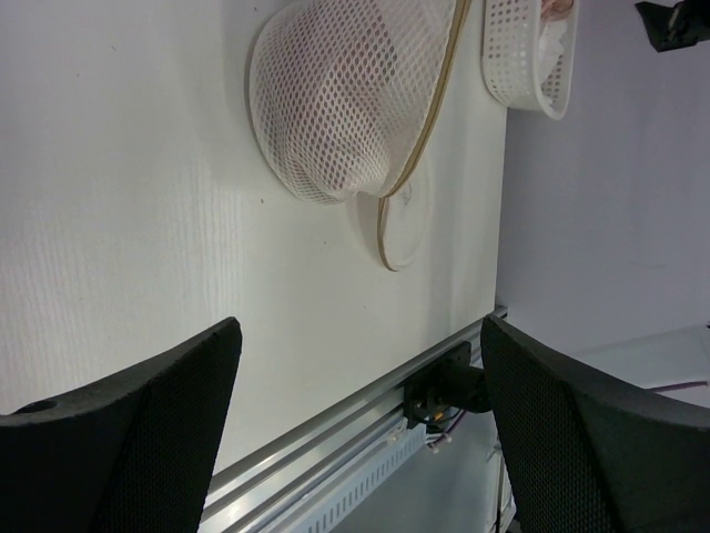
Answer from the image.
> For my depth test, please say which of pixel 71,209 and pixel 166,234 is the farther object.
pixel 166,234
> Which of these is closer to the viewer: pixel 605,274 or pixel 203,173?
pixel 203,173
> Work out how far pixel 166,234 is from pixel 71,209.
about 0.056 m
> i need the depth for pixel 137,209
about 0.260 m
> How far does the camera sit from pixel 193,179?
about 0.287 m
